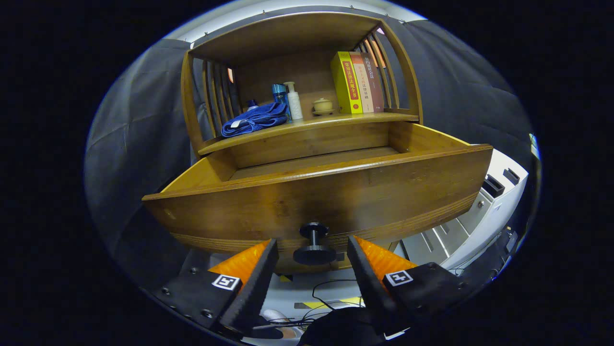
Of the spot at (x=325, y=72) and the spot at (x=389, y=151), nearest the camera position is the spot at (x=389, y=151).
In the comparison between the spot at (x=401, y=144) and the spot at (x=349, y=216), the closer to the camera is the spot at (x=349, y=216).
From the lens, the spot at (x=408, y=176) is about 11.9 cm away.
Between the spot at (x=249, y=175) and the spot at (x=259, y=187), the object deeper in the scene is the spot at (x=249, y=175).
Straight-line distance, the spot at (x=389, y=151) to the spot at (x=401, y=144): 4.7 cm.
